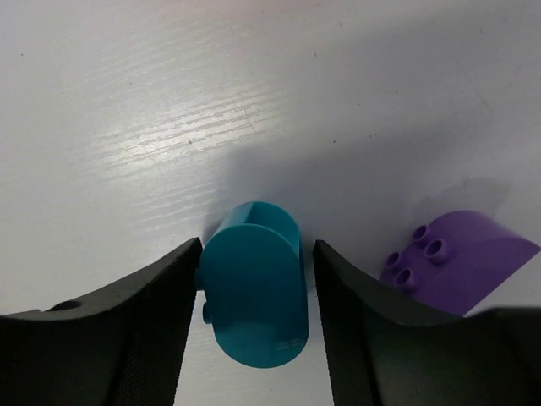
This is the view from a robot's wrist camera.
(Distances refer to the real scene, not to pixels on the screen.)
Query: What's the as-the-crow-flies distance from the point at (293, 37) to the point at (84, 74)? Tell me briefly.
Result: Just about 3.5 inches.
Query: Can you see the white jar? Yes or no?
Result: No.
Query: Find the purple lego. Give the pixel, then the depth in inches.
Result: (461, 258), 4.4 inches
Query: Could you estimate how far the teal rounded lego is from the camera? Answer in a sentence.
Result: I'd say 4.6 inches.
